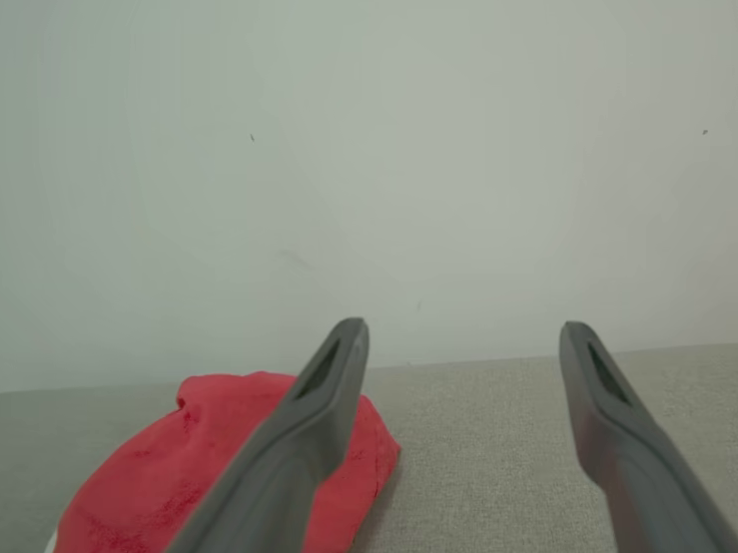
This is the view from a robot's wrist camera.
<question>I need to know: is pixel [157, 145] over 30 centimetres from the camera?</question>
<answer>Yes.</answer>
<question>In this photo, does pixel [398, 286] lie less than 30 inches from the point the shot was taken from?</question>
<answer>Yes.</answer>
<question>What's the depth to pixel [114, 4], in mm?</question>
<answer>About 634 millimetres from the camera.</answer>
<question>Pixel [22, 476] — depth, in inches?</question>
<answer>I'd say 16.0 inches.</answer>
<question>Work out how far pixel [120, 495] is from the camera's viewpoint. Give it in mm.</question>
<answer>The camera is 229 millimetres from pixel [120, 495].</answer>
